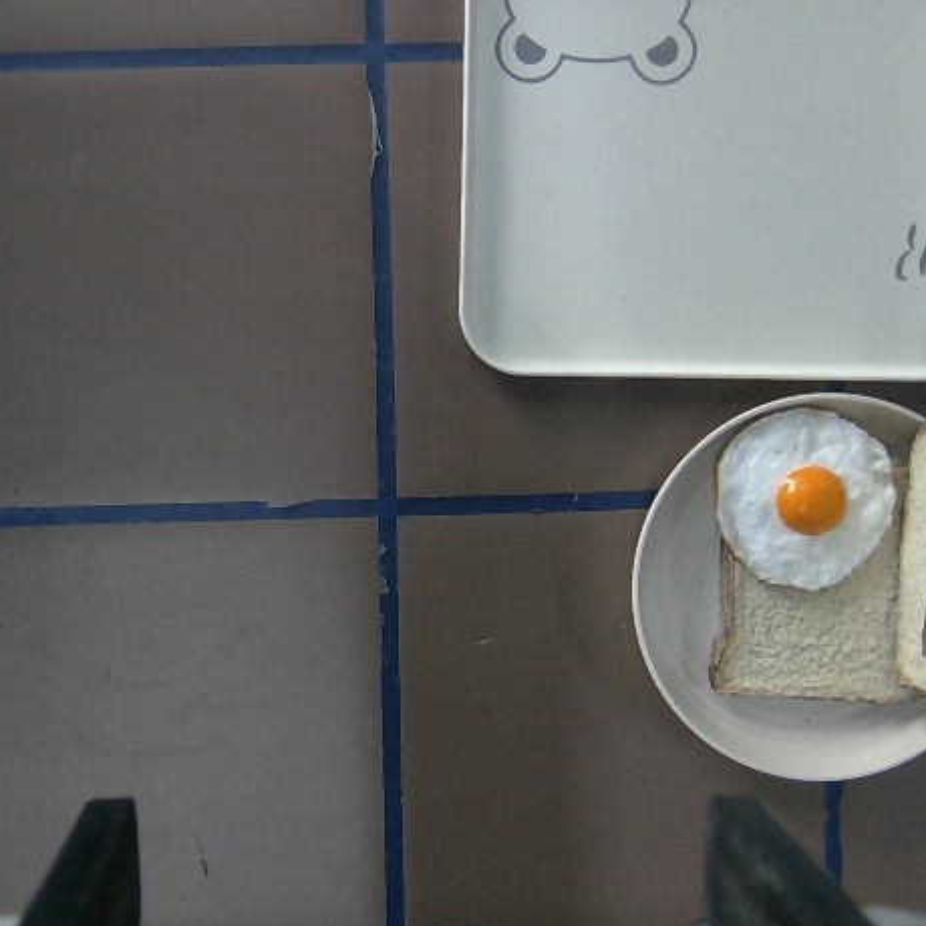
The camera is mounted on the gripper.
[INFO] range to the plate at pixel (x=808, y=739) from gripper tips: 16 inches
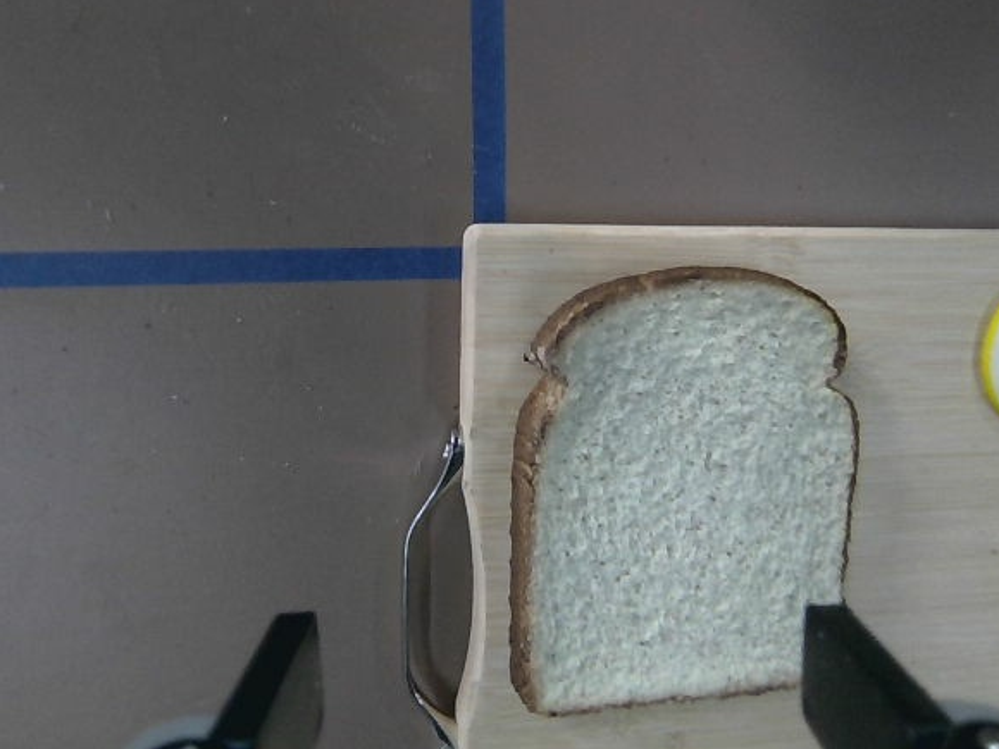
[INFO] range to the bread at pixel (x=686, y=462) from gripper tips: 4 inches
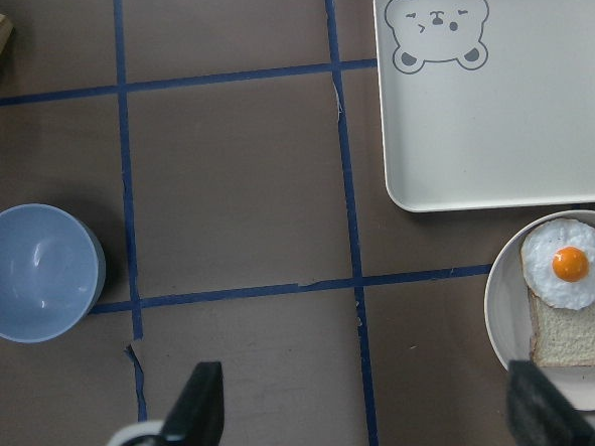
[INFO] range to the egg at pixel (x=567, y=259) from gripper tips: 15 inches
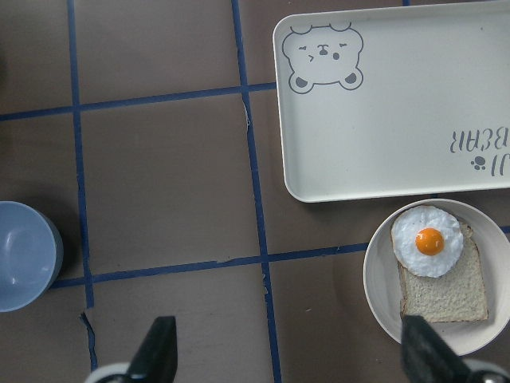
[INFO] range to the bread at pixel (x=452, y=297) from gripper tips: 16 inches
